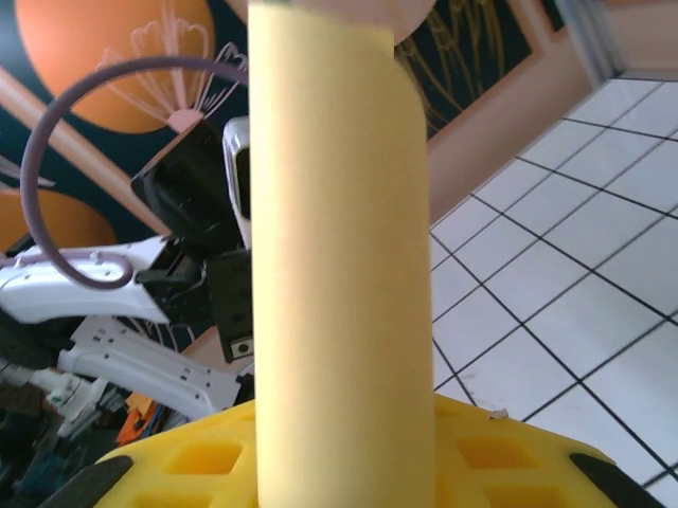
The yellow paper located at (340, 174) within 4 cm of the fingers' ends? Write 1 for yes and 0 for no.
0

